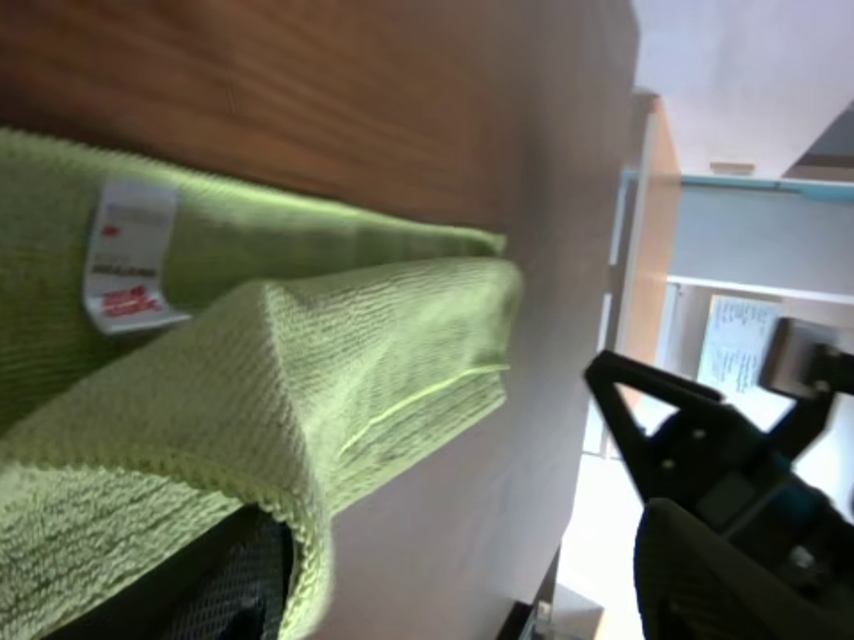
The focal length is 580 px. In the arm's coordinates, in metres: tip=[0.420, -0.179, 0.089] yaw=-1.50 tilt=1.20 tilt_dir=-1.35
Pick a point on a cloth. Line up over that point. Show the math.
Cloth: at (80, 443)
Spot straight below the gripper: (46, 415)
Offset right in the picture ~ -0.018 m (as if seen from straight overhead; perspective puts the point's pixel right of the landing spot)
Offset up in the picture ~ 0.011 m (as if seen from straight overhead; perspective puts the point's pixel below the landing spot)
Picture right, in the arm's axes = (cos(yaw), sin(yaw)) = (cos(-1.50), sin(-1.50)) = (0.071, -0.997)
Picture up, in the arm's axes = (-sin(yaw), cos(yaw)) = (0.997, 0.071)
Move = offset right * picture right + offset up * picture up = -0.018 * (0.071, -0.997) + 0.011 * (0.997, 0.071) = (0.010, 0.019) m
New position = tip + move = (0.420, -0.179) + (0.010, 0.019) = (0.430, -0.160) m
Distance to move = sqrt(0.010**2 + 0.019**2) = 0.021 m
Lined up to begin with (within 0.02 m)? 0.021 >= 0.02, so no
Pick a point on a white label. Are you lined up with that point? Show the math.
White label: at (123, 299)
Spot straight below the gripper: (46, 415)
Offset right in the picture ~ 0.023 m
Offset up in the picture ~ 0.021 m
Picture right, in the arm's axes = (cos(yaw), sin(yaw)) = (cos(-1.50), sin(-1.50)) = (0.071, -0.997)
Picture up, in the arm's axes = (-sin(yaw), cos(yaw)) = (0.997, 0.071)
Move = offset right * picture right + offset up * picture up = 0.023 * (0.071, -0.997) + 0.021 * (0.997, 0.071) = (0.023, -0.021) m
New position = tip + move = (0.420, -0.179) + (0.023, -0.021) = (0.443, -0.200) m
Distance to move = sqrt(0.023**2 + (-0.021)**2) = 0.031 m
Lined up (within 0.02 m)? 0.031 >= 0.02, so no
